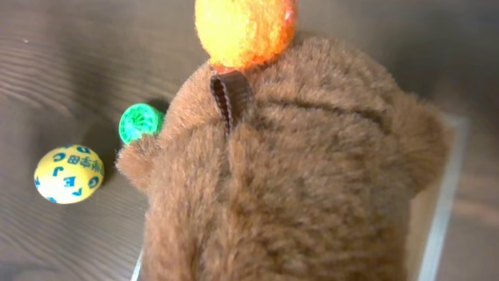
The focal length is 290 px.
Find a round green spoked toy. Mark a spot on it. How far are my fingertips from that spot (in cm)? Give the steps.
Where the fingertips would meet: at (277, 226), depth ~ 9.5 cm
Round green spoked toy: at (141, 122), depth ~ 33.0 cm
Forward = object depth - fingertip depth = 33.0 - 9.5 = 23.5 cm
Right of the fingertips ~ -15.9 cm
Down from the fingertips ~ -3.4 cm
Total distance = sqrt(forward**2 + right**2 + down**2) = sqrt(23.5**2 + (-15.9)**2 + (-3.4)**2) = 28.6 cm
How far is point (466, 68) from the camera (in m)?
0.28
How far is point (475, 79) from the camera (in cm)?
27.4
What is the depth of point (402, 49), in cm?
29.7
